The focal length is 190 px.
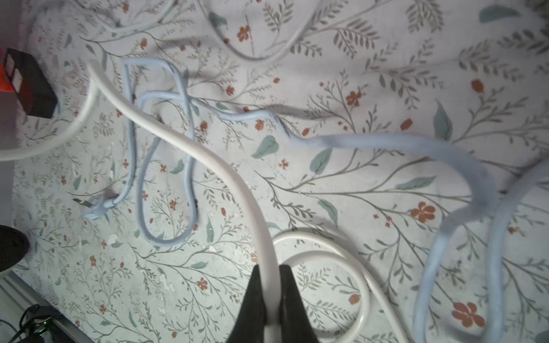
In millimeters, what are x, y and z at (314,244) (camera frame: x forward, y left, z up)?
(191, -43, -71)

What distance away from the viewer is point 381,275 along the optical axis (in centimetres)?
16.9

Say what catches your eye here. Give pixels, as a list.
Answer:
- white cord (208, 154)

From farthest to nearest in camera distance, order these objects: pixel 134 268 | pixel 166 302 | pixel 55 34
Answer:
1. pixel 55 34
2. pixel 134 268
3. pixel 166 302

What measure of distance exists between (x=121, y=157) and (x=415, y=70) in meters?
0.39

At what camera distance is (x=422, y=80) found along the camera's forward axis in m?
0.16

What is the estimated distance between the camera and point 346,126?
17.8 centimetres

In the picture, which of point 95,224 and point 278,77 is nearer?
point 278,77

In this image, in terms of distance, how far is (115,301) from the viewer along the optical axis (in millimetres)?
315

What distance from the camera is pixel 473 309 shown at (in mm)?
145

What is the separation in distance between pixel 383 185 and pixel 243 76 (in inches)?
7.08

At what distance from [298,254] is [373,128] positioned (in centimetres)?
13.3

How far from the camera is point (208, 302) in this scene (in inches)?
9.52

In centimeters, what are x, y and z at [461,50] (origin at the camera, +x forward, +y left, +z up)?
(14.7, -14.6, 8.4)

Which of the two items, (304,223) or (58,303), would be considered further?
(58,303)

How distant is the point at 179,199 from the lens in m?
0.26

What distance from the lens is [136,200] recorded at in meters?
0.25

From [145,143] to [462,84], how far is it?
363 millimetres
